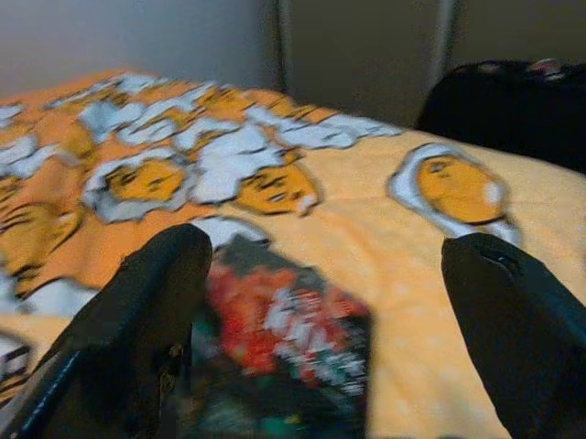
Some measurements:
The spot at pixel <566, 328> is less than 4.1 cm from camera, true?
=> no
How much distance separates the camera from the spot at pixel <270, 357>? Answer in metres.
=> 0.233 m
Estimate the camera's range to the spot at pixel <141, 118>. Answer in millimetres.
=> 714 mm
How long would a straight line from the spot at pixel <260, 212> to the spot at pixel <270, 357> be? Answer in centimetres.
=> 21.7 cm
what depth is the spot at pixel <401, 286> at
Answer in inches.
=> 13.1 in
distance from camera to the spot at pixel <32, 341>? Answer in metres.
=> 0.261 m
